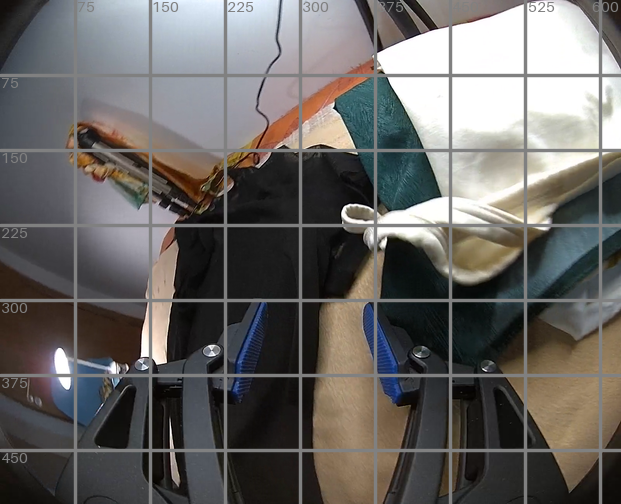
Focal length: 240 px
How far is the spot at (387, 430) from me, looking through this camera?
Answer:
105 mm
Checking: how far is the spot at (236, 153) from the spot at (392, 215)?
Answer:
371 mm
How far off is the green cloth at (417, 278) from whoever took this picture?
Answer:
95 mm
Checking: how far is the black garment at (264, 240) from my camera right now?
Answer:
220 mm
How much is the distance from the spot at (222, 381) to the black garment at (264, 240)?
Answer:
164 mm
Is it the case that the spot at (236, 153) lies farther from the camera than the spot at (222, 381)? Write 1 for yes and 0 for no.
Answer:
1
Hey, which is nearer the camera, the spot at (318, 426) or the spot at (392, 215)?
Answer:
The spot at (392, 215)
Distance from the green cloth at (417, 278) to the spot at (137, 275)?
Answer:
1175 mm
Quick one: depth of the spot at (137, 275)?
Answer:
890 mm
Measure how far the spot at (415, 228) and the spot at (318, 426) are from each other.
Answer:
149 mm
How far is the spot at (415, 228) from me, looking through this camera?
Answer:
74 mm
